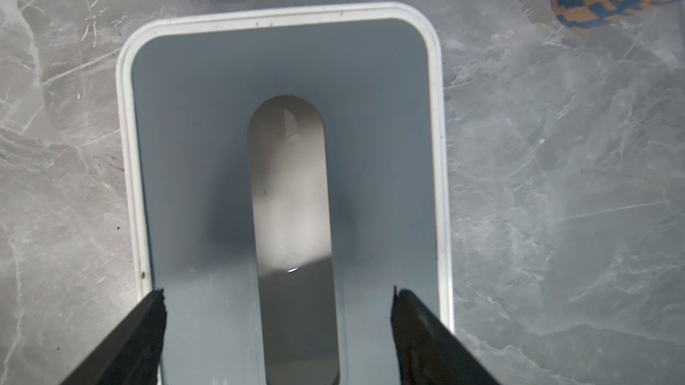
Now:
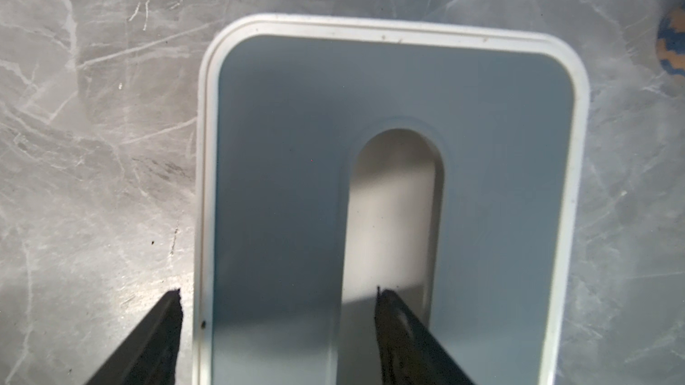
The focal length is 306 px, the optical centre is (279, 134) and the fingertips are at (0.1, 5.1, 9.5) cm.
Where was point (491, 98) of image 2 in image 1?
[355, 61]
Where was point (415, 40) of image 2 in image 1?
[283, 22]
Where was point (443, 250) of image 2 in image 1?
[338, 197]
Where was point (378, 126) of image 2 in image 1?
[264, 96]
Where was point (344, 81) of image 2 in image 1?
[231, 62]
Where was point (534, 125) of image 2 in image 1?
[395, 78]
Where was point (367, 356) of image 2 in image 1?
[287, 315]
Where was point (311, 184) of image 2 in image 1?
[215, 151]
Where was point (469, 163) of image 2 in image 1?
[346, 116]
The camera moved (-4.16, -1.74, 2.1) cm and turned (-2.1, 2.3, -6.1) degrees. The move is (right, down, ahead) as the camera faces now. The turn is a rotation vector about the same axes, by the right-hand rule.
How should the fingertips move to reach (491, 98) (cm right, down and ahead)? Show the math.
Same point in image 1: (355, 61)
Lens distortion: small
Without the rotation = (355, 61) rotated by (2.1, -2.3, 6.1) degrees = (351, 58)
Parallax in x = 351 - 491 = -140 px
Pixels from centre = 351 - 279 = 72 px
Depth = (focal length · move right - pixels from centre · move ahead) / parallax = (306 · (-4.16) - 72 · 2.1) / (-140) = (-1272.96 - 151.2) / (-140) = -1424.16 / (-140) = 10.2 cm
Right of the camera = (x - centre x) · depth / focal length = (491 - 279) · 10.2 / 306 = 7.1 cm
Down from the camera = (y - centre y) · depth / focal length = (98 - 134) · 10.2 / 306 = -1.2 cm
From the fingertips = (right, down, depth) - fingertips = (7.1, -1.2, 10.2) - (0.1, 5.1, 9.5) = (7.0, -6.3, 0.7) cm
Would closing now pinch that exact spot? no
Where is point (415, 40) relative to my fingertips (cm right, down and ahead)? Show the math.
Same point in image 1: (283, 22)
Lens distortion: small
Without the rotation = (283, 22) rotated by (2.1, -2.3, 6.1) degrees = (283, 10)
Parallax in x = 283 - 415 = -132 px
Pixels from centre = 283 - 279 = 4 px
Depth = (focal length · move right - pixels from centre · move ahead) / parallax = (306 · (-4.16) - 4 · 2.1) / (-132) = (-1272.96 - 8.4) / (-132) = -1281.36 / (-132) = 9.7 cm
Right of the camera ≈ 4.3 cm
Down from the camera ≈ -2.8 cm
From the fingertips = (right, down, depth) - fingertips = (4.3, -2.8, 9.7) - (0.1, 5.1, 9.5) = (4.2, -7.9, 0.2) cm
Would closing now pinch that exact spot? no
